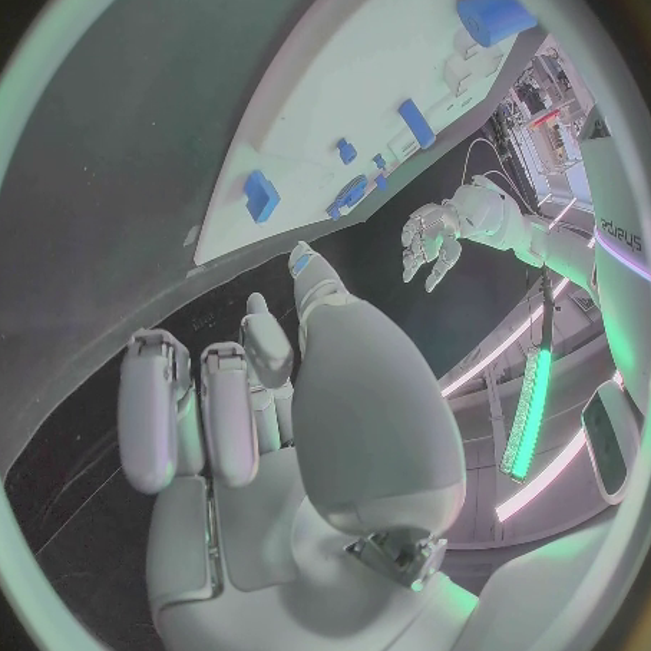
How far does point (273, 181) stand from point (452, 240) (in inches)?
13.60

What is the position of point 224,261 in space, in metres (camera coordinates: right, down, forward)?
(-0.124, -0.064, 0.214)

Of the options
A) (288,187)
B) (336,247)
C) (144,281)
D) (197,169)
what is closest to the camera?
(197,169)

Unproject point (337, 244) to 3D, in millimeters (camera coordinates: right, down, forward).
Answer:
(75, -388, 1121)

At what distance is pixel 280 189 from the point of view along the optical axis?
159 millimetres

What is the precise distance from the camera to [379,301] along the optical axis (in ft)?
3.90

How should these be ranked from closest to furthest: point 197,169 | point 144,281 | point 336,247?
point 197,169 < point 144,281 < point 336,247

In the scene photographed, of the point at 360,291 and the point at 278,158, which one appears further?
the point at 360,291

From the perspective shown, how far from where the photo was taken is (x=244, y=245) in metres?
0.20

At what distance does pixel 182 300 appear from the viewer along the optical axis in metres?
0.20

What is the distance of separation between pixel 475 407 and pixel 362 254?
3145 mm

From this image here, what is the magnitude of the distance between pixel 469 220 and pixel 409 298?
3.007ft

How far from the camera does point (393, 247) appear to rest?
1.10m

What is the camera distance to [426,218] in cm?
33.0

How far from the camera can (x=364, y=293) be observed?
118.0 cm

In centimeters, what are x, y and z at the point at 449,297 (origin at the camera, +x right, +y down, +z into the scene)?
(84.0, -15.3, 115.9)

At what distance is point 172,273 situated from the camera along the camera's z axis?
0.14 m

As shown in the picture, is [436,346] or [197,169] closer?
[197,169]

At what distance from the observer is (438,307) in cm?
118.3

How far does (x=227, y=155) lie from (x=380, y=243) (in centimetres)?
113.3

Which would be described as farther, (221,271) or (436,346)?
(436,346)

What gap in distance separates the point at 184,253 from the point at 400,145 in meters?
0.29

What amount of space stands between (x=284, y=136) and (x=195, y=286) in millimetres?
180
